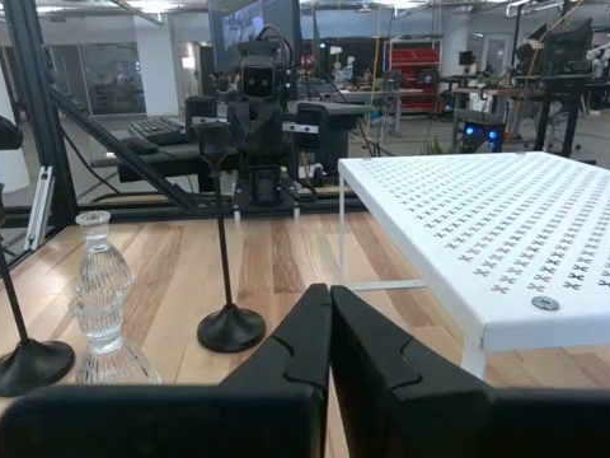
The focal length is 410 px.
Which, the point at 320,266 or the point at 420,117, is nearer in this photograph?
the point at 320,266

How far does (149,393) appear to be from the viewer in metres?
0.035

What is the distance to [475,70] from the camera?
14.214 feet

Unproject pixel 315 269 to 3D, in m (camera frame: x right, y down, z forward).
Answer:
(0.013, 0.053, 0.546)

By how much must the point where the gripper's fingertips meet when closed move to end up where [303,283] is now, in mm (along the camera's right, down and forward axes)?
(-10, 48, 402)

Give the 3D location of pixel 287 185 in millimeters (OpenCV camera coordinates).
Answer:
(-34, -84, 795)

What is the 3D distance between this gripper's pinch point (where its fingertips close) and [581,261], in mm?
157

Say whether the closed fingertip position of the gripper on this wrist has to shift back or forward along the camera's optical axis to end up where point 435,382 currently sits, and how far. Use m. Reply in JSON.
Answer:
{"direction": "back", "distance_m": 0.050}

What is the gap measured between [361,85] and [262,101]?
3.909 m

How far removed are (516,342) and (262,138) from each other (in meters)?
0.435

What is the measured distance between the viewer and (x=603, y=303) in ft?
0.545

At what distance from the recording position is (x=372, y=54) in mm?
4121

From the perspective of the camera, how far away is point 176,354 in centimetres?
38.1

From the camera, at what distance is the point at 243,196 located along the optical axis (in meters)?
0.768

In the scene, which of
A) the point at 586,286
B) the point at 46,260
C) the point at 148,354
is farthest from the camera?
the point at 46,260

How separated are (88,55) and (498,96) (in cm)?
380.8

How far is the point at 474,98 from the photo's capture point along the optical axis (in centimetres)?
427.2

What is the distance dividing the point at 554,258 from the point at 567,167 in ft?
0.782

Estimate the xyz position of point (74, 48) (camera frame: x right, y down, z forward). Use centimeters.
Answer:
(-193.4, -150.6, 337.6)

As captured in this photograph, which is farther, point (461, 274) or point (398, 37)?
point (398, 37)

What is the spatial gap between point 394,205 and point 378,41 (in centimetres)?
422.0

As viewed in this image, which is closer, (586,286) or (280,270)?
(586,286)

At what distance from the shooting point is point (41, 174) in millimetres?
674

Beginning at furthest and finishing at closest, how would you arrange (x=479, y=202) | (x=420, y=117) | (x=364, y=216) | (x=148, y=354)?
(x=420, y=117), (x=364, y=216), (x=148, y=354), (x=479, y=202)

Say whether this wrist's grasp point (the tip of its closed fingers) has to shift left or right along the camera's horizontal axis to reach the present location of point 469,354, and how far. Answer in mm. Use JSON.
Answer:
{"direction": "right", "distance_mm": 60}

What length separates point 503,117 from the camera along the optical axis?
3.908m

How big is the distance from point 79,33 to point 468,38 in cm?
365.9
